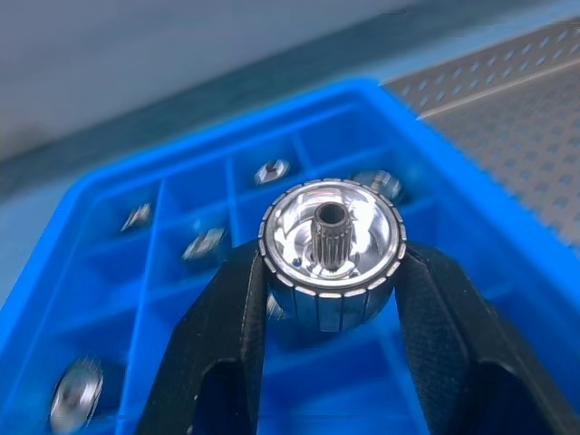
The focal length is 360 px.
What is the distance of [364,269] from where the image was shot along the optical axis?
8.8 cm

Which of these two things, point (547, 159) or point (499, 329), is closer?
point (499, 329)

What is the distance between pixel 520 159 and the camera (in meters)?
0.228

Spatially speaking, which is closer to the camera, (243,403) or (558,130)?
(243,403)

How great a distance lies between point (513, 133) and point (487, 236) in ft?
0.574

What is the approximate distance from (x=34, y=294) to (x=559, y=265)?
0.185 metres

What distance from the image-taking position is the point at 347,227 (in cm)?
8.6

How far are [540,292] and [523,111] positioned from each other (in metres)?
0.222

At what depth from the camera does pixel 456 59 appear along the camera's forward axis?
0.295 m

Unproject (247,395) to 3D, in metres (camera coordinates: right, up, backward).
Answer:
(-0.008, -0.032, -0.065)

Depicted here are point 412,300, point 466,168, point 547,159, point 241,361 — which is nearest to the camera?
point 241,361

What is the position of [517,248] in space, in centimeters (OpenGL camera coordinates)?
(6.6, -0.8, -10.3)

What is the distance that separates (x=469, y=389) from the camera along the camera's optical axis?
0.201ft

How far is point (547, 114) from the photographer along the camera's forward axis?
0.835 ft

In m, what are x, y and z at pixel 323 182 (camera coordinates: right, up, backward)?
(0.009, 0.011, -0.103)

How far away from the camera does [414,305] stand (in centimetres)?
8.3

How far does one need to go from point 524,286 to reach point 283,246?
2.88 inches

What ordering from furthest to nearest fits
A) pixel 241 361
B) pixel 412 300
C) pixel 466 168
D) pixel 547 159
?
1. pixel 547 159
2. pixel 466 168
3. pixel 412 300
4. pixel 241 361

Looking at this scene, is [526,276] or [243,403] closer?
[243,403]

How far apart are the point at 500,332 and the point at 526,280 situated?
0.169 ft

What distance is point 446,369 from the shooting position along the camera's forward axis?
0.066 metres

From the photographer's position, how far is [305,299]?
0.086 metres
